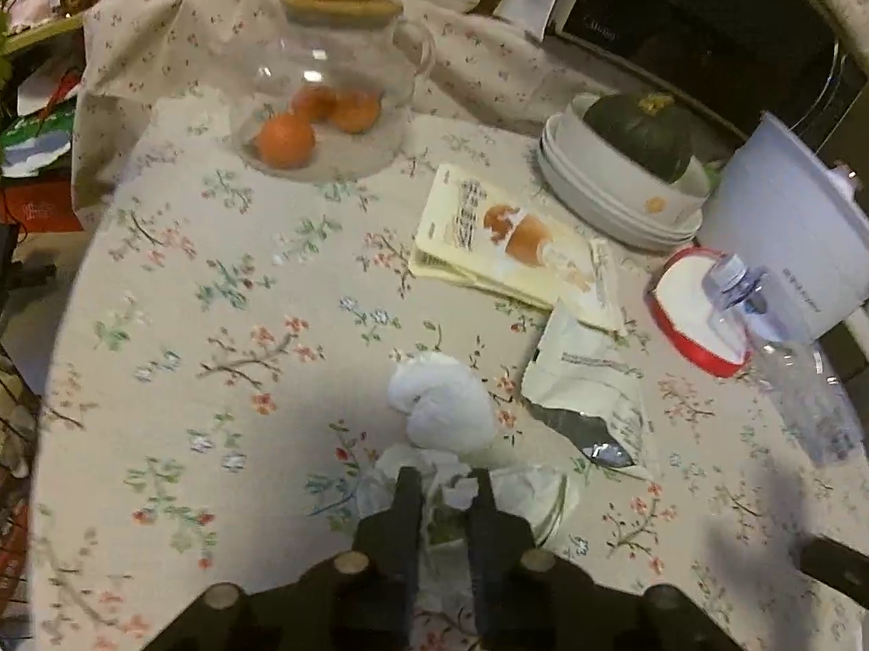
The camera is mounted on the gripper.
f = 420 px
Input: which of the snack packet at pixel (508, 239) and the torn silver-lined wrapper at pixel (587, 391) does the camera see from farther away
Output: snack packet
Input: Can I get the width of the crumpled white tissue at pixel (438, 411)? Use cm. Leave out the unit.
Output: 3.7
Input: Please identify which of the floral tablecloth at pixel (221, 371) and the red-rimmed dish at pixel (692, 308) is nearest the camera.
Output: floral tablecloth
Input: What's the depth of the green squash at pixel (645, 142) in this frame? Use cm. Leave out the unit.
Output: 26.9
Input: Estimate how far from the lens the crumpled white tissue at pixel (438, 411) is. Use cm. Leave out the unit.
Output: 17.2
